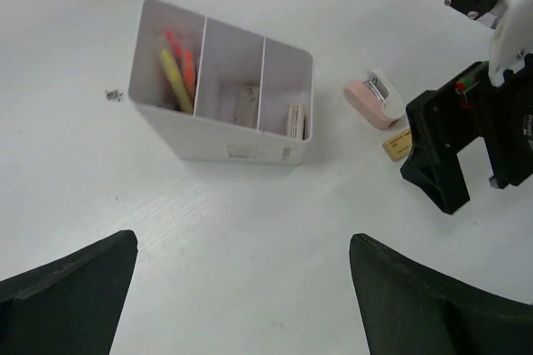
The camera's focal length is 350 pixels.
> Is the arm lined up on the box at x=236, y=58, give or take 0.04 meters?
No.
